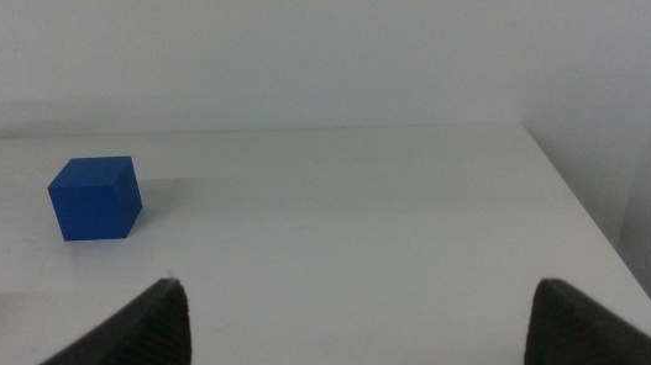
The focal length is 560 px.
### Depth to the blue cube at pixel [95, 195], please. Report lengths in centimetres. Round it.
~43 cm

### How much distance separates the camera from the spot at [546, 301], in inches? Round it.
~4 in

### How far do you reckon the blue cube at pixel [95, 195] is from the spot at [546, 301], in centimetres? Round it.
~39 cm

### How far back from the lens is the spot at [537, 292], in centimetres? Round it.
~11 cm

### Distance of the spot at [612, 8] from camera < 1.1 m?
yes

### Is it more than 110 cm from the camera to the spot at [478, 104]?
no

